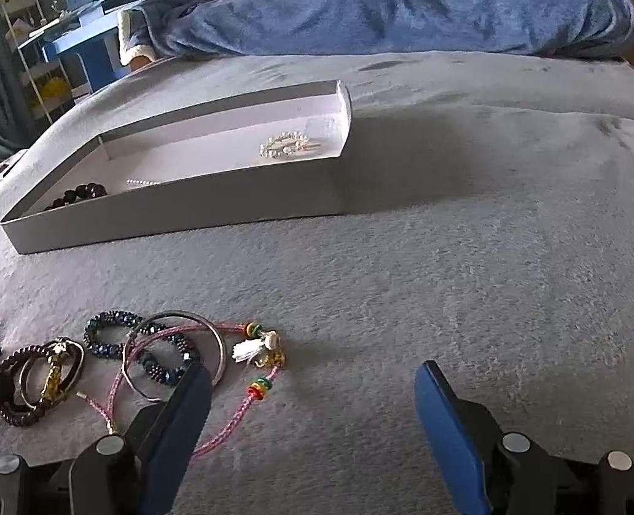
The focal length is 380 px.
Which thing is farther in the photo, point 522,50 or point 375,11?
point 375,11

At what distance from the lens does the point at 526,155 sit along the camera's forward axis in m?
0.26

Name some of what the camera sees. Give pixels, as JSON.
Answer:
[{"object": "pink cord bracelet", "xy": [241, 412]}]

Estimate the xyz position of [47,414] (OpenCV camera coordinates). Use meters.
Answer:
(-0.128, 0.073, 0.134)

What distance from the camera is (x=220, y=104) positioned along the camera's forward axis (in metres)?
0.36

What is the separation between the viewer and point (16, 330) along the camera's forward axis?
18.6cm

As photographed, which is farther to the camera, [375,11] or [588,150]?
[375,11]

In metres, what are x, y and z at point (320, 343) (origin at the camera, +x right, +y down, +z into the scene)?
(0.002, 0.035, 0.152)

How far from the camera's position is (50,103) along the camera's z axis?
165.0cm

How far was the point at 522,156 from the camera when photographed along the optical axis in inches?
10.19

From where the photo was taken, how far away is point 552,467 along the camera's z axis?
0.06 metres

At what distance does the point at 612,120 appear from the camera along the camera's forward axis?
0.32 m

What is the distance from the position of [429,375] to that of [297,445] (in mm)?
52

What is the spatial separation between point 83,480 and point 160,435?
23mm

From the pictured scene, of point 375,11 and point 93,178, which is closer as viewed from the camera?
point 93,178

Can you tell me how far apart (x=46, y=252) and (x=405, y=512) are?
31.2 centimetres

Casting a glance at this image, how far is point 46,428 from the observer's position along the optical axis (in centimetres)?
12.8

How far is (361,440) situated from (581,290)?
12.6 cm
